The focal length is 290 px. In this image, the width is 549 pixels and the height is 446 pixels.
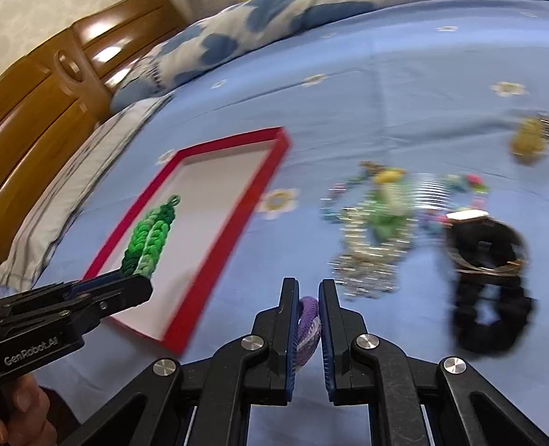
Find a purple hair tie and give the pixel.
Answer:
(310, 329)

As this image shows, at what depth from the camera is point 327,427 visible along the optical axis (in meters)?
0.131

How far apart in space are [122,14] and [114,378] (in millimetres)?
1624

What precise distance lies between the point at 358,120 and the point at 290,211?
0.503ft

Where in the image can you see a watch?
(490,289)

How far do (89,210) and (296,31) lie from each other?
2.533 feet

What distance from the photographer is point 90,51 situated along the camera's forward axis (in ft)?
3.074

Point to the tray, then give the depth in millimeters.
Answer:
(237, 215), 271 millimeters

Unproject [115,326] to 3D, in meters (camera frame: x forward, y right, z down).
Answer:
(0.265, -0.176, 0.112)

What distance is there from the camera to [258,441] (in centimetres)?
13.9

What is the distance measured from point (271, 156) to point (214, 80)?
587mm

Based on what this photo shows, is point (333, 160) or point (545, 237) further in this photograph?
point (333, 160)

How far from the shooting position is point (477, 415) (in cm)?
4.4

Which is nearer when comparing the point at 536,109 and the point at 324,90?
the point at 536,109

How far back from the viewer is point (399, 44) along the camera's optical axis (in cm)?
44.1

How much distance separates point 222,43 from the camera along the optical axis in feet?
2.631

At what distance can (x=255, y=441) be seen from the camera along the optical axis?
14.0 cm

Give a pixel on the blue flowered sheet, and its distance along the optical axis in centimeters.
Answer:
(439, 80), 31.3 centimeters

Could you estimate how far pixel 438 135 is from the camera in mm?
252

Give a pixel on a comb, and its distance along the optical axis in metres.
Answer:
(394, 209), 0.182 metres

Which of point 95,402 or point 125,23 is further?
point 125,23

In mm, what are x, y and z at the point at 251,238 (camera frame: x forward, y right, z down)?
(270, -21, 15)
